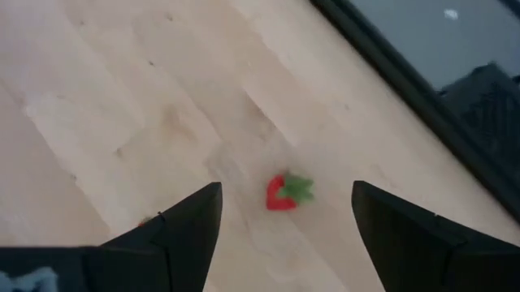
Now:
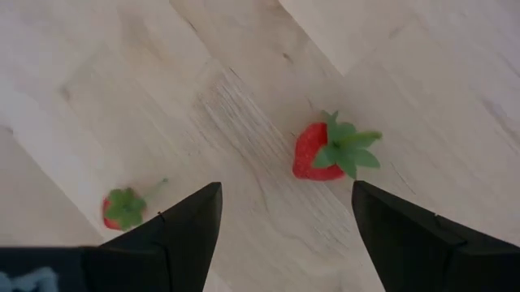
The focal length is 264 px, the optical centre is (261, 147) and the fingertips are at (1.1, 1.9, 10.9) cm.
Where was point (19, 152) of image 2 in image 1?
[77, 192]
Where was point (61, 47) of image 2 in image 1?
[119, 125]
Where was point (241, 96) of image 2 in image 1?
[234, 160]
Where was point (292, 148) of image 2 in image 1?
[264, 191]
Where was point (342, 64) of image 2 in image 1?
[293, 141]
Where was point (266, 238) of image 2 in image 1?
[248, 254]
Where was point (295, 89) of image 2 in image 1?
[266, 155]
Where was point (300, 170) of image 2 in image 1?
[269, 204]
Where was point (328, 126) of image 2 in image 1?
[285, 176]
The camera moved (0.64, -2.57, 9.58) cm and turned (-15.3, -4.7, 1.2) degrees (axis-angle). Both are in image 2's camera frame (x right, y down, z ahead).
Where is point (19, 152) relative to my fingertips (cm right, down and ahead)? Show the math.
In image 1: (77, 192)
Lens distortion: small
With the camera's turn undone = (77, 192) rotated by (15.3, 4.7, -1.2) degrees = (109, 124)
Parallax in x = 109 - 19 = 90 px
Pixels from centre = 109 - 261 = -152 px
Depth = (focal length * move right - pixels from centre * move ahead) / parallax = (264 * 0.64 - (-152) * 9.58) / 90 = (168.96 - (-1456.16)) / 90 = 1625.12 / 90 = 18.1 cm
Right of the camera: about -16.8 cm
Down from the camera: about 0.4 cm
Offset = (right, down, depth) - fingertips = (-16.8, 0.4, 18.1) - (1.1, 1.9, 10.9) = (-17.9, -1.5, 7.2) cm
Between the fingers? no
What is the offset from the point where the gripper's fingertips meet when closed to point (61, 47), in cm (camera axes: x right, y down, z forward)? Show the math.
In image 1: (119, 125)
Lens distortion: small
With the camera's turn undone = (119, 125) rotated by (15.3, 4.7, -1.2) degrees = (138, 56)
Parallax in x = 138 - 61 = 77 px
Pixels from centre = 138 - 261 = -123 px
Depth = (focal length * move right - pixels from centre * move ahead) / parallax = (264 * 0.64 - (-123) * 9.58) / 77 = (168.96 - (-1178.34)) / 77 = 1347.3 / 77 = 17.5 cm
Right of the camera: about -13.4 cm
Down from the camera: about -6.7 cm
Offset = (right, down, depth) - fingertips = (-13.4, -6.7, 17.5) - (1.1, 1.9, 10.9) = (-14.5, -8.6, 6.6) cm
Between the fingers? no
